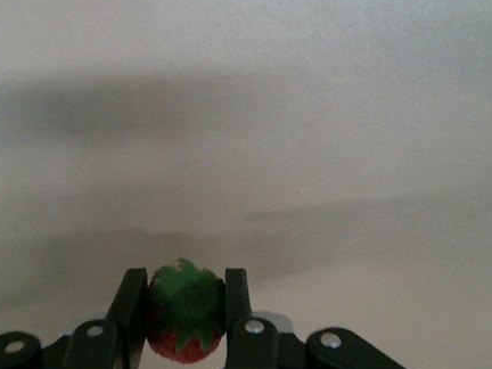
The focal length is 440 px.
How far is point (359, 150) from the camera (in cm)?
20.4
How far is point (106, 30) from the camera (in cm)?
19.1
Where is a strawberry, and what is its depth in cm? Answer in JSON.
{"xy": [185, 317], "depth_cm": 14.4}
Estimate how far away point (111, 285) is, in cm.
21.9
